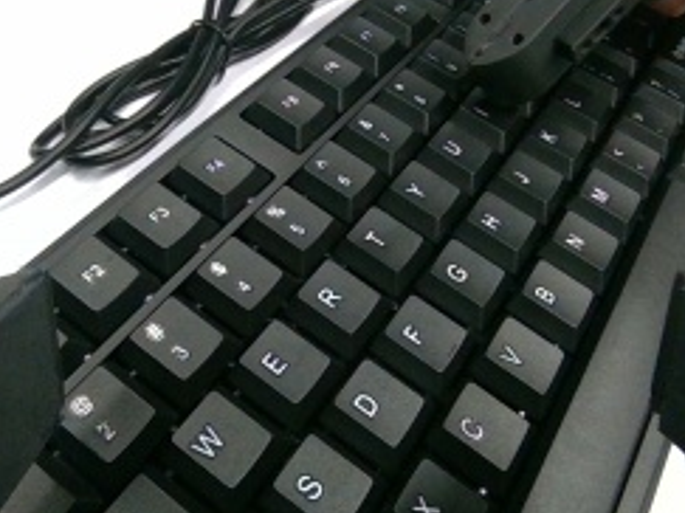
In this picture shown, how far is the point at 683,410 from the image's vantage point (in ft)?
0.277

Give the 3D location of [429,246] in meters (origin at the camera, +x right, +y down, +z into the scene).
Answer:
(0.020, -0.002, 0.145)

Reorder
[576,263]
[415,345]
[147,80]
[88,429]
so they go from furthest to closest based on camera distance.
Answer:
1. [147,80]
2. [576,263]
3. [415,345]
4. [88,429]

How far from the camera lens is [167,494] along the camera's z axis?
0.102 m

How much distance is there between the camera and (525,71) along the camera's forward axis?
155 millimetres

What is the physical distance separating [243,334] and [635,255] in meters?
0.100

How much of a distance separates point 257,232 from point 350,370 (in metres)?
0.037

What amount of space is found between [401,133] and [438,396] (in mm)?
69

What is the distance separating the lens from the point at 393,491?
0.374ft

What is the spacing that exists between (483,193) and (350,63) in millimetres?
51

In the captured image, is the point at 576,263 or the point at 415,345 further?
the point at 576,263

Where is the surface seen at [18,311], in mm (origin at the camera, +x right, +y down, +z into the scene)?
(-41, 7, 75)

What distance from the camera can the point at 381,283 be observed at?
13.7cm

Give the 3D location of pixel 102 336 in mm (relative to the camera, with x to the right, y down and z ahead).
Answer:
(-47, 16, 117)

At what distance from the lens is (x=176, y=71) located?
0.597 ft

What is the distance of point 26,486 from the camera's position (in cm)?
9.8

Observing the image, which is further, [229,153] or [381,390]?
[229,153]

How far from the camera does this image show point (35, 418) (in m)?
0.079

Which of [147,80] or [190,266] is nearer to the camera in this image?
[190,266]

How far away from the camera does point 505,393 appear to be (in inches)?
5.04

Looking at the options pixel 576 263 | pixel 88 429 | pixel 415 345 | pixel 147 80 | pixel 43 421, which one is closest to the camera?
pixel 43 421

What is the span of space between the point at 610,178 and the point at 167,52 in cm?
13.0

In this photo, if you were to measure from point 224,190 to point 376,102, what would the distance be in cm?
5.2
